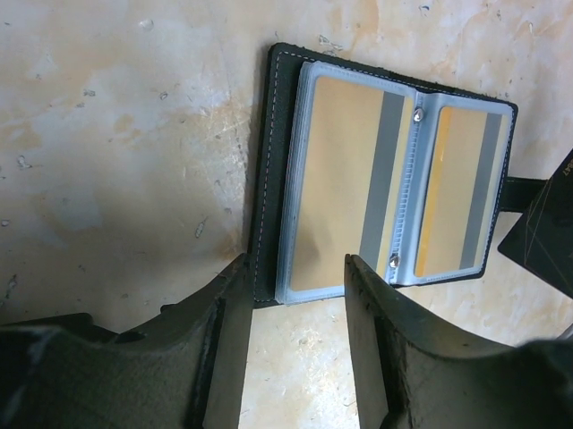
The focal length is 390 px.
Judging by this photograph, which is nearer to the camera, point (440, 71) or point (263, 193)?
point (263, 193)

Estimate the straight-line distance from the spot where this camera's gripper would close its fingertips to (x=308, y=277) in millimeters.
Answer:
15

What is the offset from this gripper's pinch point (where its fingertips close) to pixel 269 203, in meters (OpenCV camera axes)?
(-0.011, -0.024, 0.001)

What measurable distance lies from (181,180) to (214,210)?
0.017m

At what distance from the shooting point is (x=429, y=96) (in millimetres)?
177

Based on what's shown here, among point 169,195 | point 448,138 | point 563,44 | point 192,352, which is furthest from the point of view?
point 563,44

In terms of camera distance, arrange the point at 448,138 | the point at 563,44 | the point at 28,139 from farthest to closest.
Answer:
the point at 563,44 → the point at 448,138 → the point at 28,139

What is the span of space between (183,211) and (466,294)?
185mm

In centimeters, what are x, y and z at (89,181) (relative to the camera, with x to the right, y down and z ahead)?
(-6.3, -1.1, 12.6)

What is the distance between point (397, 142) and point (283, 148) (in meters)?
0.056

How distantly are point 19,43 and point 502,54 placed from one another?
0.718ft

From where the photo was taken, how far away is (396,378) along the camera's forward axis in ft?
0.228

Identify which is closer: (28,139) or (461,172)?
(28,139)

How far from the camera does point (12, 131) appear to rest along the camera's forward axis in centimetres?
11.4

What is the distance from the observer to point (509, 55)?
20.8 cm

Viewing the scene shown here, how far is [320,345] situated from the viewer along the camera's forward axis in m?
0.189

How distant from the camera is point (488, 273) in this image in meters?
0.244

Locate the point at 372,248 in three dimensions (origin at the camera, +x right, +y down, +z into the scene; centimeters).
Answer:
(3.9, 1.6, 17.7)

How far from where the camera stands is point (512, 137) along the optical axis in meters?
0.224

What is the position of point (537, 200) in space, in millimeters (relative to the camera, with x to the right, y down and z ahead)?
(140, -8, 209)

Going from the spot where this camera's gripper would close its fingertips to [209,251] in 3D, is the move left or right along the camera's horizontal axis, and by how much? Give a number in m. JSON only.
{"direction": "left", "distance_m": 0.034}

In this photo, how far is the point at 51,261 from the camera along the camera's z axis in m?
0.126

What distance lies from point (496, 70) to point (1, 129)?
8.81 inches

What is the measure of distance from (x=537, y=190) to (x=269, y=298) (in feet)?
0.579

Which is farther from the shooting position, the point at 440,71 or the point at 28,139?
the point at 440,71

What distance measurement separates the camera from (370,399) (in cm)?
9.5

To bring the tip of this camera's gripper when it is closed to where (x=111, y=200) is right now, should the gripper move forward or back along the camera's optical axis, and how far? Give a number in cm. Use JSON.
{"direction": "back", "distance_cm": 1.9}
